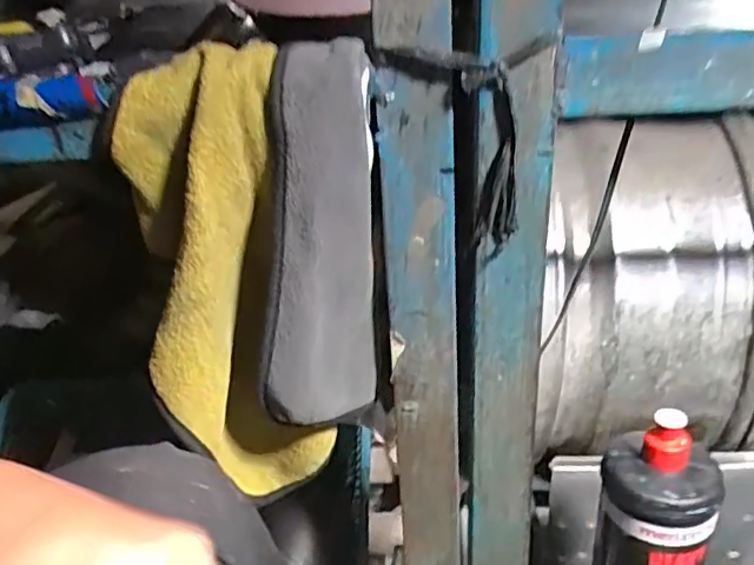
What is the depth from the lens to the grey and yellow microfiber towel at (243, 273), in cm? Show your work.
Edge pixels: (249, 41), (258, 498)
Real size across the line of sight ~ 30.2 cm
Size in pixels = sqrt((258 - 249)**2 + (498 - 41)**2) = 457 px
Focal length ~ 670 px
Distance = focal length * real size / size in pixels = 670 * 30.2 / 457 = 44.3 cm
